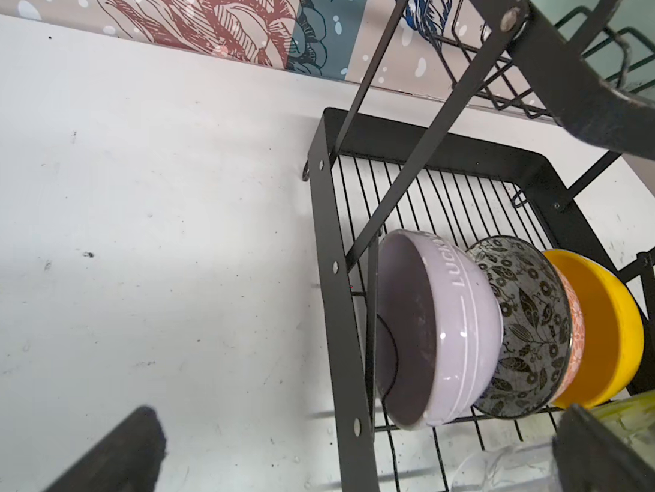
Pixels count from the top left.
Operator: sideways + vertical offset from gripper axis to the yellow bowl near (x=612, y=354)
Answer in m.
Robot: Right 0.175 metres, down 0.125 metres
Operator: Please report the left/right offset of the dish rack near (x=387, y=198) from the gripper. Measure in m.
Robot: Right 0.021 metres
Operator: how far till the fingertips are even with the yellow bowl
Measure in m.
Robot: Around 0.134 metres
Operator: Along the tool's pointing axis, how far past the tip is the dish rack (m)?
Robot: Around 0.143 metres
